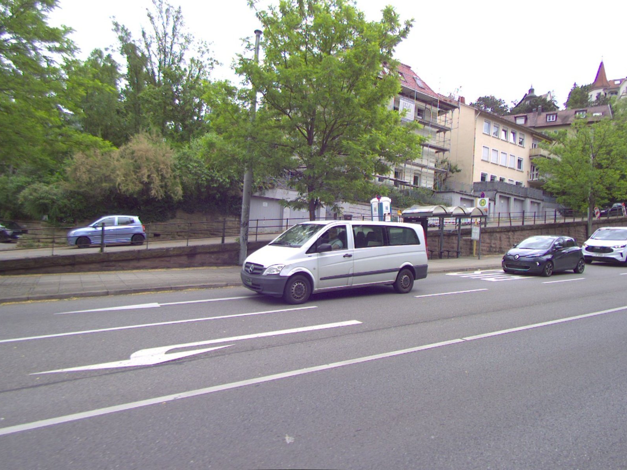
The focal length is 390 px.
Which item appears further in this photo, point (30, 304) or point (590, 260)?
point (590, 260)

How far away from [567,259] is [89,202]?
23.2 metres

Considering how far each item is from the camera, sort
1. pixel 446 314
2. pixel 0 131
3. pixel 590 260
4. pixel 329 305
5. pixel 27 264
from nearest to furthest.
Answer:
1. pixel 446 314
2. pixel 329 305
3. pixel 0 131
4. pixel 27 264
5. pixel 590 260

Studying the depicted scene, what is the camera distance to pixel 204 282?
10.6m

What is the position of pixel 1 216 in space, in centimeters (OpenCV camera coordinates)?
(-2713, -156, 3252)

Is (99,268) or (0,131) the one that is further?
(99,268)

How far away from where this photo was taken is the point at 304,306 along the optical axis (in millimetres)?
8099

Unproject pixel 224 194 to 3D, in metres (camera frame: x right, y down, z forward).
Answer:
(-5.59, -2.48, 24.04)

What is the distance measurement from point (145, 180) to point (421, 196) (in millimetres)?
23830

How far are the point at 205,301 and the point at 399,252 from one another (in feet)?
17.0

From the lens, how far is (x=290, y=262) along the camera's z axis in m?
8.69

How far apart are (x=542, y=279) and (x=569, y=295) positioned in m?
3.38

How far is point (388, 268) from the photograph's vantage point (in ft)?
33.4

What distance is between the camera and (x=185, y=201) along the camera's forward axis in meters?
23.0

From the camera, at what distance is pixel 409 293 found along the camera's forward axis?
32.9ft

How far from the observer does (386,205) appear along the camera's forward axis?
2870 cm

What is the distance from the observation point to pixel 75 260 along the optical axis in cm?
1249

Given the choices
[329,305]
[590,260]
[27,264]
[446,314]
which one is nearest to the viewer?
[446,314]

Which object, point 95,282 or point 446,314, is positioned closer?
point 446,314

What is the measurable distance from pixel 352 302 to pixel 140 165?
53.1ft

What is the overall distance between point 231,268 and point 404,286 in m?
6.06

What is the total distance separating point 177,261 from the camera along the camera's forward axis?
566 inches

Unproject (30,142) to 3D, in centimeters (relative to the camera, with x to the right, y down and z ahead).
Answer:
(-739, -231, 979)
